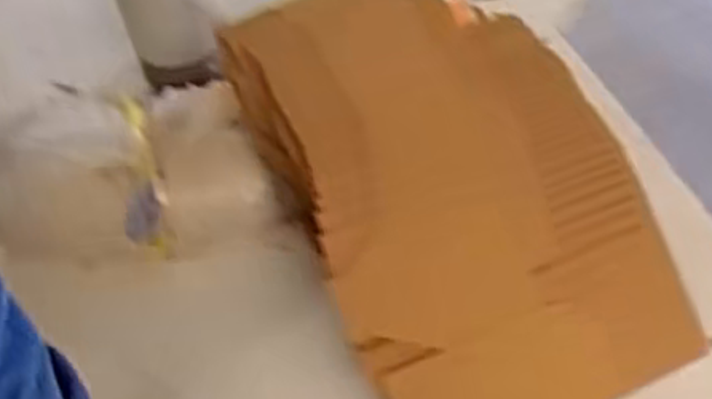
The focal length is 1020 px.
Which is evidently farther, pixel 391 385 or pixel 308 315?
pixel 308 315

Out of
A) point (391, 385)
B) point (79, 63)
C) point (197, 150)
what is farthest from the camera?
point (79, 63)

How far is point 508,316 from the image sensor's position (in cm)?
78.4

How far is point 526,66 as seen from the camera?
0.893m

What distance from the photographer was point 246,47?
85.3 centimetres

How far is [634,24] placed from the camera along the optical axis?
2.028 m

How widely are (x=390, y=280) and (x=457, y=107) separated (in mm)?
173

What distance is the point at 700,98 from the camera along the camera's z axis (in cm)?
192.5

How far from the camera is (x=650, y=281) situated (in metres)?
0.803

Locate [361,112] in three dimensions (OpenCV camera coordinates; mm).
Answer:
(5, -72, 843)

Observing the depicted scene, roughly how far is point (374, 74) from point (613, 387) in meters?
0.324

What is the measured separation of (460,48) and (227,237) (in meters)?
0.260

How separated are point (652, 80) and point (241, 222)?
4.288ft

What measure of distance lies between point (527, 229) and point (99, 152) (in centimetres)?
34.2

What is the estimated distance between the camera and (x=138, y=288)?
2.910ft

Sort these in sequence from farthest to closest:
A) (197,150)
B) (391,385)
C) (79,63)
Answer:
(79,63), (197,150), (391,385)

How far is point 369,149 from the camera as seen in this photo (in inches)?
32.59

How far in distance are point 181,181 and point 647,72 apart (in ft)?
4.419

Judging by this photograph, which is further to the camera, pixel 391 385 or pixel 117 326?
pixel 117 326

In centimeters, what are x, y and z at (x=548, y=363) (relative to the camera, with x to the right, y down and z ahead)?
(14.9, 12.7, 77.7)

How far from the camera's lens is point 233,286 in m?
0.885

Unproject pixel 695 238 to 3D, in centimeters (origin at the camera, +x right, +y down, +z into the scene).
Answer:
(29.1, 3.3, 85.1)

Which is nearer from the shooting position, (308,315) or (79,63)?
(308,315)
